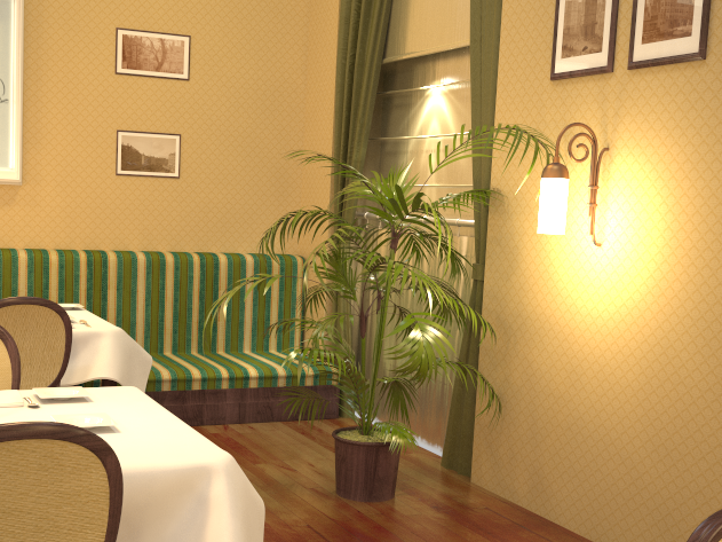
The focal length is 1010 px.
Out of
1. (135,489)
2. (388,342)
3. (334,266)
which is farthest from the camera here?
(388,342)

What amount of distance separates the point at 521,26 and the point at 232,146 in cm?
262

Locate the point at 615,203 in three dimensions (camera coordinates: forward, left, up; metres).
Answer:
(4.37, -1.07, 0.28)

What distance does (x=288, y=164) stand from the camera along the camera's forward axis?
7.20 meters

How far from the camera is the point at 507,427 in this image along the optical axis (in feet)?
16.4

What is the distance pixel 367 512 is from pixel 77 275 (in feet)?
9.07

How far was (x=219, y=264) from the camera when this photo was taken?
22.4 ft

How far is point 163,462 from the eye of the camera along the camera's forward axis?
2497mm

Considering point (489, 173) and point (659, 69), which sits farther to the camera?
point (489, 173)

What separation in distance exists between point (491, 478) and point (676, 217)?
1742 millimetres

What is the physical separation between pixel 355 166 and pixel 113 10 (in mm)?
1856

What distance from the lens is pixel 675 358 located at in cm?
404

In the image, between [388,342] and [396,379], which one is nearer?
[396,379]

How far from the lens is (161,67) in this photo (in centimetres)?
672

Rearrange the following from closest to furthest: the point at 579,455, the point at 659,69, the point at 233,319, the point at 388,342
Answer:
the point at 659,69 < the point at 579,455 < the point at 388,342 < the point at 233,319

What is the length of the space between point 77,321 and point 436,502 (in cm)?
200

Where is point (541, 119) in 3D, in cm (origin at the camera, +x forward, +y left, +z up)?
(482, -84, 70)

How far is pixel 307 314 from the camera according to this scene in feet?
23.5

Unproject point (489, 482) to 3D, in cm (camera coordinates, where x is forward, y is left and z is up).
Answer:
(514, -65, -107)

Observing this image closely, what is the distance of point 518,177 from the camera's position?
4970 millimetres

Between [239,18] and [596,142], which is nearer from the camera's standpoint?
[596,142]

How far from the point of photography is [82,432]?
2050mm

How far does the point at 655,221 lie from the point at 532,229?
2.62ft
